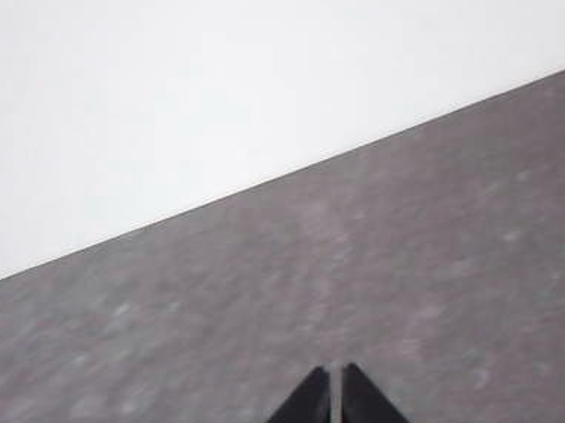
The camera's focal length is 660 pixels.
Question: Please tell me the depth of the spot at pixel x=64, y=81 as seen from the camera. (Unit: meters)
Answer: Approx. 0.786 m.

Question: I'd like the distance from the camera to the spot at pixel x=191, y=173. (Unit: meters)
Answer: Approx. 0.819 m.

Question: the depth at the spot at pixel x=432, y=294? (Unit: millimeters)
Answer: Approx. 464 mm.

